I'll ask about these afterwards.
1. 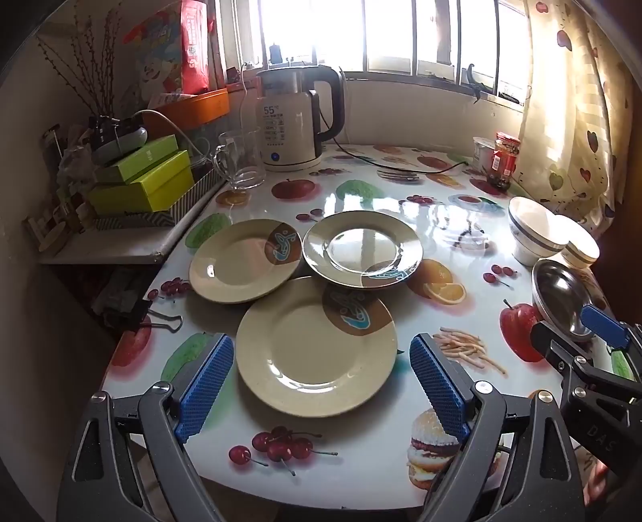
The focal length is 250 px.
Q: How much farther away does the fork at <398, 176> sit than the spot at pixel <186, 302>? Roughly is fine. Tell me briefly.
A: My estimate is 8 inches.
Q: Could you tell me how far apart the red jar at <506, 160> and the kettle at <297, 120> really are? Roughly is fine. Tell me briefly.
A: Straight line: 19 inches.
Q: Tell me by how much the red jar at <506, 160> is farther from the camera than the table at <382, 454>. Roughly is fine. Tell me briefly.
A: Roughly 10 inches farther from the camera.
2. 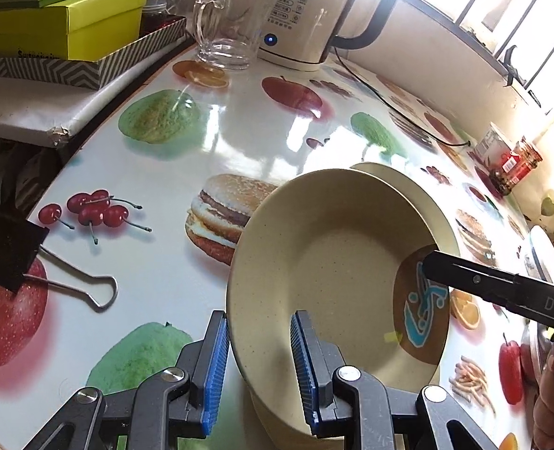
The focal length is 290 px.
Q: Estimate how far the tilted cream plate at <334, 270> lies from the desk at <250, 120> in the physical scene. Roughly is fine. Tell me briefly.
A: Somewhere around 8 inches.
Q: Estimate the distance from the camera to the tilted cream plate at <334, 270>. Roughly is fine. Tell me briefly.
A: Approximately 6 inches.
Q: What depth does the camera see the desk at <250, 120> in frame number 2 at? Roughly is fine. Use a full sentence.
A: The desk at <250, 120> in frame number 2 sits about 11 inches away.
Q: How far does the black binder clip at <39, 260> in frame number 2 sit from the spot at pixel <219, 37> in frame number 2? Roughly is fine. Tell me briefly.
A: About 13 inches, straight-line.
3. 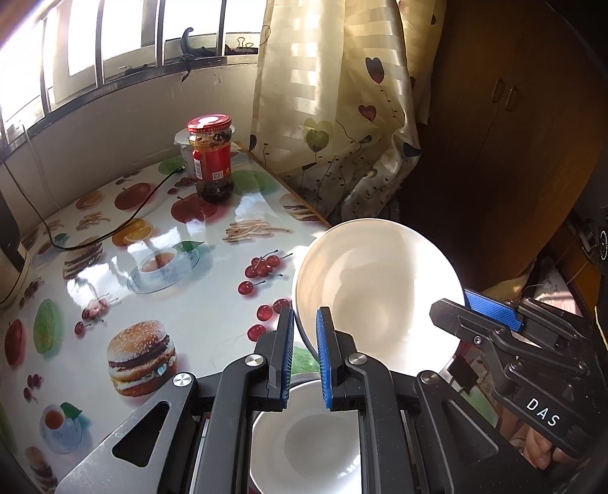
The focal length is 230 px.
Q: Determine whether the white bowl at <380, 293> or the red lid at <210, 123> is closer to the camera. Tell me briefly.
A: Closer: the white bowl
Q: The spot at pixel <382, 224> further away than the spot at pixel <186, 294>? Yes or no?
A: no
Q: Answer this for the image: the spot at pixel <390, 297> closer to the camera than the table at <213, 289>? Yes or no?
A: yes
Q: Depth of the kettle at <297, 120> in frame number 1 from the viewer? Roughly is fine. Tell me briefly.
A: I'd say 18 inches.
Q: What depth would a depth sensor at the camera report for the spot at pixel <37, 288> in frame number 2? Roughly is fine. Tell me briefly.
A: I'd estimate 5 inches.
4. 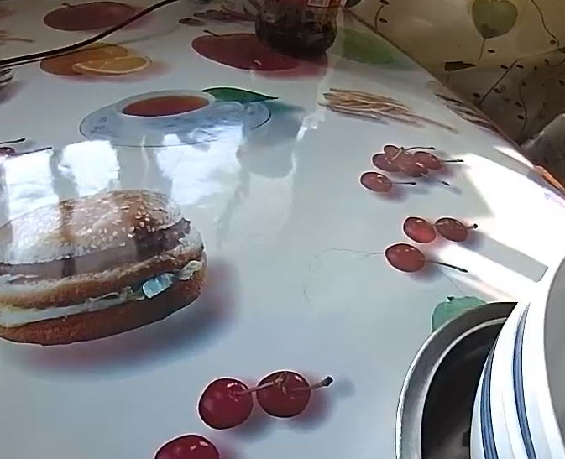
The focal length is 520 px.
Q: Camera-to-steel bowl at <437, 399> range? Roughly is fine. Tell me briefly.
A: I'd estimate 6 inches.
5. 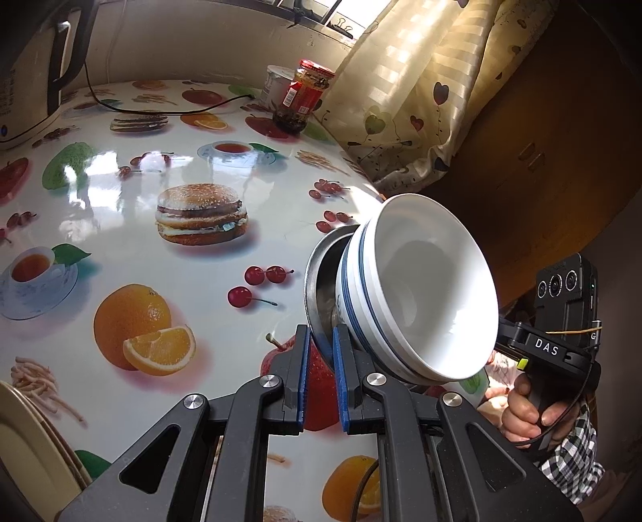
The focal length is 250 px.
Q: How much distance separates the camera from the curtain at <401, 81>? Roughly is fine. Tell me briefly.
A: Somewhere near 16 inches.
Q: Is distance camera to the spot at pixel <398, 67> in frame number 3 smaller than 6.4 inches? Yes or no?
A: no
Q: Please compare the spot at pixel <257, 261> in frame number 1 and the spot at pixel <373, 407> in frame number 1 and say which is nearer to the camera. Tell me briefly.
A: It's the spot at pixel <373, 407> in frame number 1.
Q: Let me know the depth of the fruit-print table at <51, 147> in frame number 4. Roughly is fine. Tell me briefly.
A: About 10 inches.
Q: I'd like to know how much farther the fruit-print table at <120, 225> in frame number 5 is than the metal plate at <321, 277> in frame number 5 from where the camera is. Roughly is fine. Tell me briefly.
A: Something like 1 inch.
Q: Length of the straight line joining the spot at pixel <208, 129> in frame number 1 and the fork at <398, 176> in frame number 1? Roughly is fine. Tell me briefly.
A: Best guess: 19 inches.
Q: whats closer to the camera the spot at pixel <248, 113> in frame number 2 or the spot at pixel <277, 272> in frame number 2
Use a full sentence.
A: The spot at pixel <277, 272> in frame number 2 is the nearer one.
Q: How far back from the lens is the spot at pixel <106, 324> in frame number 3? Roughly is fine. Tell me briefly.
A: About 8 inches from the camera.
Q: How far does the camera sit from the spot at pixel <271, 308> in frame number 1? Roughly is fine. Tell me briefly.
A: Roughly 10 inches.
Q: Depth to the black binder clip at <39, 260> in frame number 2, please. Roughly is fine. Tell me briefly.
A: I'd say 5 inches.
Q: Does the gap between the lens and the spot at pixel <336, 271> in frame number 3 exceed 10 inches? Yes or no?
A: no
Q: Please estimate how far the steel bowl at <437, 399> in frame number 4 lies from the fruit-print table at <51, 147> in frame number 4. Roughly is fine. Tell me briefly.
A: Estimated: 9 inches.
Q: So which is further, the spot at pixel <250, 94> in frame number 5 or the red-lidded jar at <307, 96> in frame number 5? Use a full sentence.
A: The spot at pixel <250, 94> in frame number 5 is more distant.
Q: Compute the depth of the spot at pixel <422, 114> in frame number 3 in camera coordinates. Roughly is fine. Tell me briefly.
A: About 26 inches from the camera.
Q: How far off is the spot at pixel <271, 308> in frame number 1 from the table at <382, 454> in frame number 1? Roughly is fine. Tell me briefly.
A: About 7 inches, straight-line.
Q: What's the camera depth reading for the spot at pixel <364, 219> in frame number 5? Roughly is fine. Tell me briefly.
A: Looks like 13 inches.
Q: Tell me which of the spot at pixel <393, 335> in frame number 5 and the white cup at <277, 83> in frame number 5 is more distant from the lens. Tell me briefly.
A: The white cup at <277, 83> in frame number 5 is deeper.
